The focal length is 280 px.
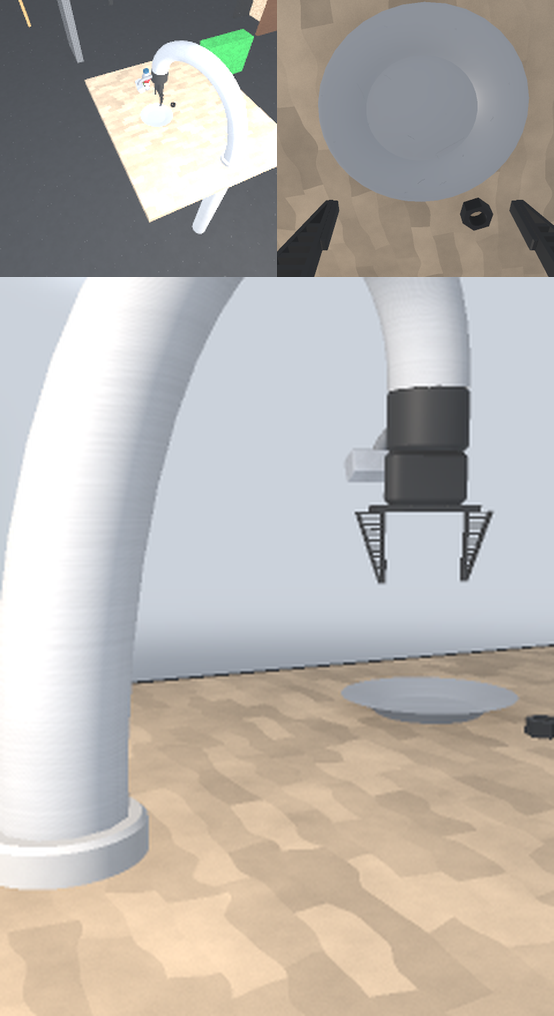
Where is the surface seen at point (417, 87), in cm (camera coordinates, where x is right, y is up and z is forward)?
(0.2, 4.0, 21.5)

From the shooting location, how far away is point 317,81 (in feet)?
0.697

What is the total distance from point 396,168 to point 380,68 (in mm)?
87

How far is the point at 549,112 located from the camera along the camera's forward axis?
234 millimetres

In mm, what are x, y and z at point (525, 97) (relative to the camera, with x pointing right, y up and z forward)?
(82, 30, 210)

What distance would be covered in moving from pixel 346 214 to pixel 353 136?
0.091 metres

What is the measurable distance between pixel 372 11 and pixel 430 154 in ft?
0.399

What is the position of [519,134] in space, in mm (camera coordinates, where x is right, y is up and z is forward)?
(82, 3, 223)

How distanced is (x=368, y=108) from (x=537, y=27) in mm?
139

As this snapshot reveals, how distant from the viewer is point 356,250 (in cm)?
29.1

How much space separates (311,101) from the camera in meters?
0.219

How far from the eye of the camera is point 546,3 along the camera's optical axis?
199 millimetres

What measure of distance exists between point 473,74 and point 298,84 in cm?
13.6

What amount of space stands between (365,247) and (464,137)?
159 mm

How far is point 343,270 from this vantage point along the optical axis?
0.996 ft

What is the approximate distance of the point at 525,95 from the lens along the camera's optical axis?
0.686 ft

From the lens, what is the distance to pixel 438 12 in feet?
0.597

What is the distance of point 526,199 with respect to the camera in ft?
0.892
